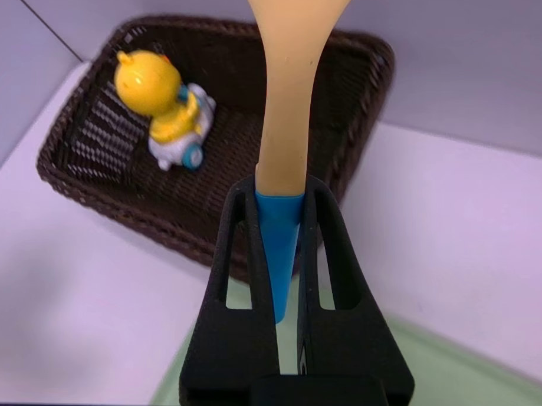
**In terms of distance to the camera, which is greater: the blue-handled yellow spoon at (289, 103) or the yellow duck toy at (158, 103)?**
yellow duck toy

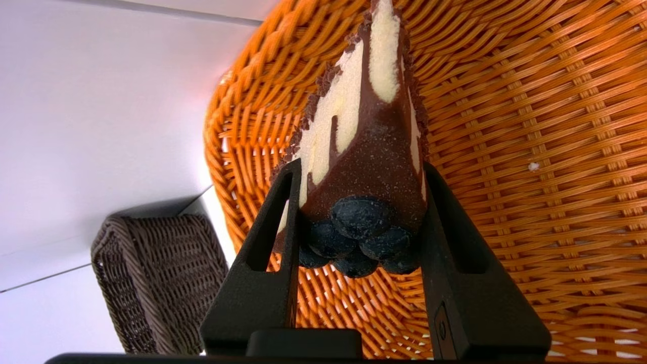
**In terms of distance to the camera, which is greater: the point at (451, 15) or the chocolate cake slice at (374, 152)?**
point at (451, 15)

